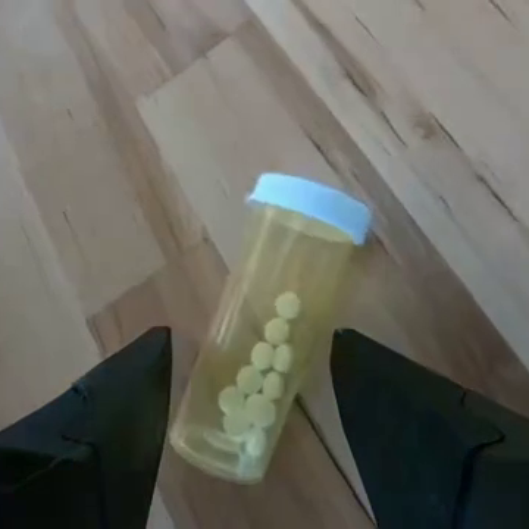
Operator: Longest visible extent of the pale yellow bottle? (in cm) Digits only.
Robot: 7.0
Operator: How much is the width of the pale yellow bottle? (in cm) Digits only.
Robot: 2.5
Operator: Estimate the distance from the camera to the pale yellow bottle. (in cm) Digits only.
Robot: 11.2
